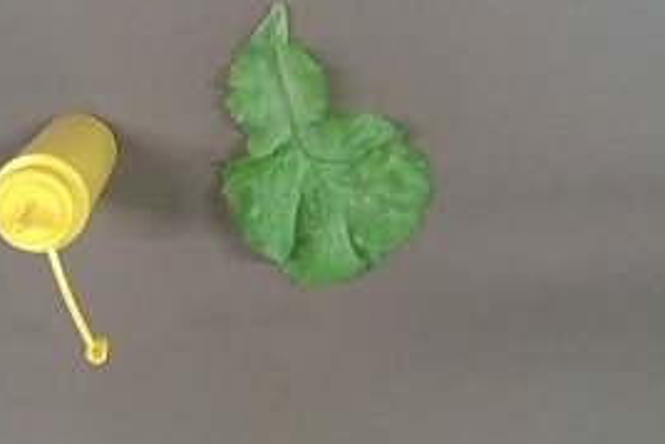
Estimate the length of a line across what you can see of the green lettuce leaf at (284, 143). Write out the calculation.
True size ≈ 14.2 cm
Opposite edges: (228, 83), (386, 251)
Apparent size = √((386 - 228)² + (251 - 83)²) = 231 px
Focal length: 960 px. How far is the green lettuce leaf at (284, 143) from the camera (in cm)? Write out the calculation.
Distance = focal length × true size / apparent size = 960 × 14.2 / 231 = 59.0 cm
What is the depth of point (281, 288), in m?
0.605
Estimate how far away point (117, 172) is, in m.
0.591
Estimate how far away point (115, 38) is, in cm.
57.6
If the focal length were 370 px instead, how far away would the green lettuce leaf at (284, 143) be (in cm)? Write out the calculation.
Distance = focal length × true size / apparent size = 370 × 14.2 / 231 = 22.7 cm
